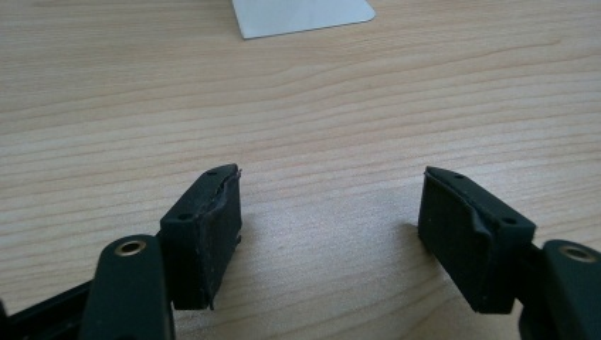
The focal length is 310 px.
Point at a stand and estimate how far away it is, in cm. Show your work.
Pixel: (301, 16)
Opposite edges: (237, 19), (369, 19)
Size in the image = 369 - 237 = 132 px
Physical size ~ 7.9 cm
Depth = focal length * physical size / size in the image = 310 * 7.9 / 132 = 18.6 cm
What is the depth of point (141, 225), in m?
0.11
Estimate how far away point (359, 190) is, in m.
0.12
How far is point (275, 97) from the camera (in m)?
0.14
